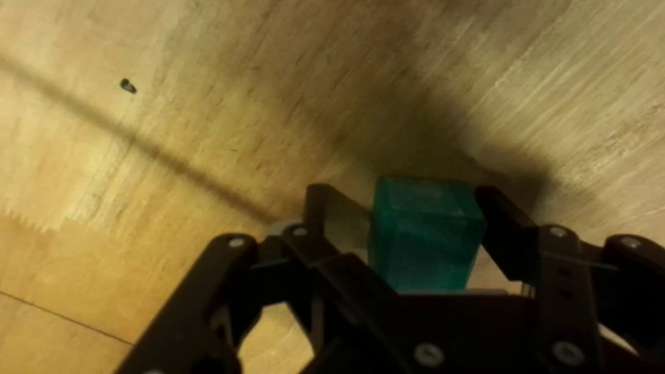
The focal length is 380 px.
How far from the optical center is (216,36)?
13.1 cm

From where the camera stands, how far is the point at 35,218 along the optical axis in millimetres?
171

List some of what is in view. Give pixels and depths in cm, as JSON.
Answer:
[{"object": "block", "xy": [426, 238], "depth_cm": 14.2}]

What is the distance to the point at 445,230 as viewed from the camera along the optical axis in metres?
0.140

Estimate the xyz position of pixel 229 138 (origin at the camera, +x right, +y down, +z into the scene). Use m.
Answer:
(-0.042, -0.018, 0.150)

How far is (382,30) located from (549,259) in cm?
8.8

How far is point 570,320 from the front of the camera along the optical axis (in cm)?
7.9

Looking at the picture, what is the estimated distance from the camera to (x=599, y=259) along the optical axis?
0.118 m

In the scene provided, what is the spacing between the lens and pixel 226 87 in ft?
0.458

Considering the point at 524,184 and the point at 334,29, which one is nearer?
the point at 334,29

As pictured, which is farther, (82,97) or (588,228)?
(588,228)

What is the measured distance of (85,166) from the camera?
157mm

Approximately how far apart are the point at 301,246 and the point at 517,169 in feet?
0.318

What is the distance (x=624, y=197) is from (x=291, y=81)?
0.146m

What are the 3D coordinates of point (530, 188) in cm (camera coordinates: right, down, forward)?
(8.2, 0.3, 15.9)

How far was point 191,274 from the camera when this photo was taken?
10.2 cm

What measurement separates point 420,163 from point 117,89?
11.9cm

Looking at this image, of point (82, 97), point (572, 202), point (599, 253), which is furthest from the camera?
point (572, 202)
